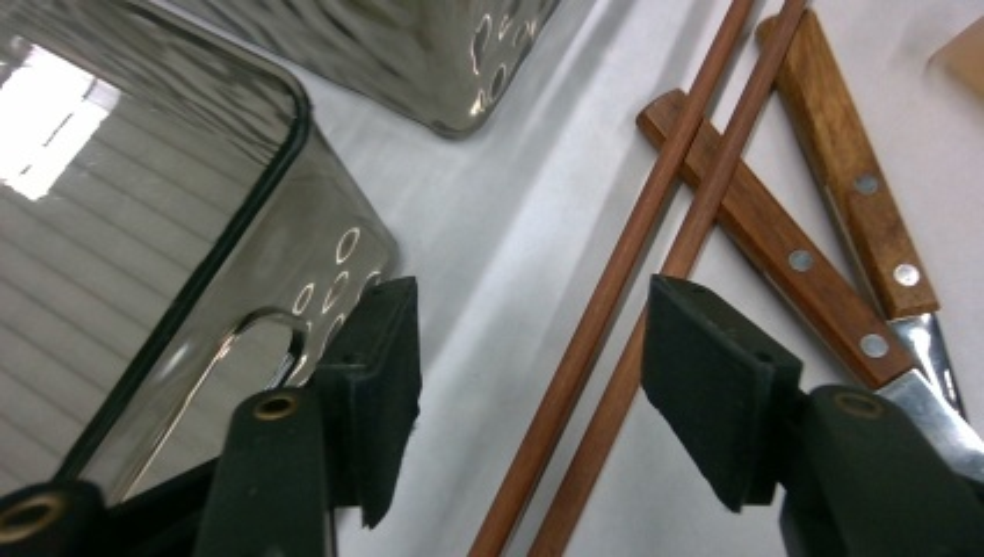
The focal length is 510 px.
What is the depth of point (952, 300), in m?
0.142
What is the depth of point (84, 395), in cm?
14.5
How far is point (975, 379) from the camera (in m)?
0.137
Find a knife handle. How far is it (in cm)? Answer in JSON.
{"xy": [811, 87], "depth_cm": 14.7}
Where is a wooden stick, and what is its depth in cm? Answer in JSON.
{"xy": [558, 525], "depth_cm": 13.2}
